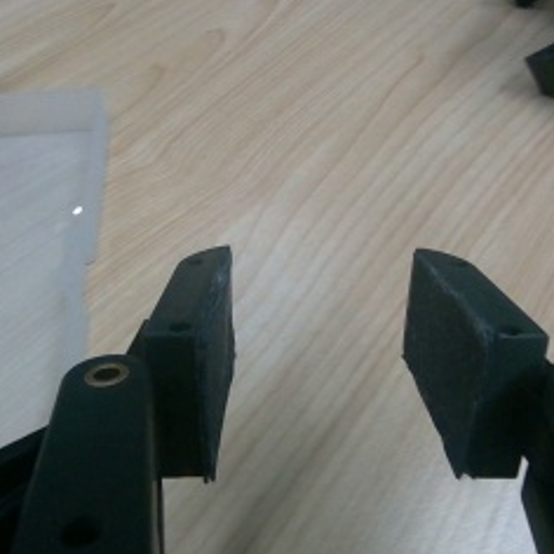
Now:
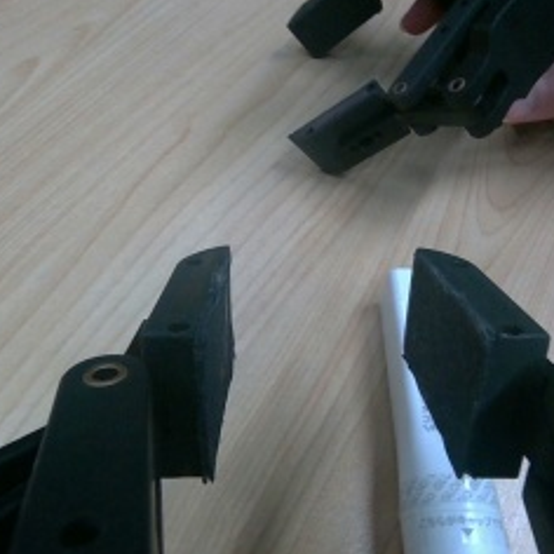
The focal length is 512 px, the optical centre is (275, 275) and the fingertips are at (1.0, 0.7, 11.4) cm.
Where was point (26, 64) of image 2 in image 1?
out of view
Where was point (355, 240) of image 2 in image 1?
out of view
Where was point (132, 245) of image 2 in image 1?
[395, 136]
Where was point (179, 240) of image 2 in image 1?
[433, 137]
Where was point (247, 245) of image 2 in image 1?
[492, 144]
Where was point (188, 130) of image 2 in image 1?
[423, 55]
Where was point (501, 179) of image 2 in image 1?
out of view
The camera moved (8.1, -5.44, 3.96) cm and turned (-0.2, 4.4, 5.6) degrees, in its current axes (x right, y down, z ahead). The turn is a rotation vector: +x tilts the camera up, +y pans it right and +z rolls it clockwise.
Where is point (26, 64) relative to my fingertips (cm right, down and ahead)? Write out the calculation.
In image 1: out of view, so can't triangulate
Depth by eye ≈ 24.4 cm
Right of the camera ≈ -12.0 cm
Down from the camera ≈ -10.2 cm
From the fingertips = (right, down, depth) − fingertips = (-12.0, -10.2, 24.4) − (1.0, 0.7, 11.4) = (-13.0, -10.9, 13.0) cm
Between the fingers? no
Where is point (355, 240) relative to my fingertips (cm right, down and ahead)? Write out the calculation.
In image 1: out of view, so can't triangulate
Depth by eye ≈ 18.9 cm
Right of the camera = (x − centre x) × depth / focal length = (355 − 275) × 18.9 / 512 = 3.0 cm
Down from the camera = (y − centre y) × depth / focal length = (240 − 275) × 18.9 / 512 = -1.3 cm
From the fingertips = (right, down, depth) − fingertips = (3.0, -1.3, 18.9) − (1.0, 0.7, 11.4) = (2.0, -2.0, 7.5) cm
Between the fingers? no
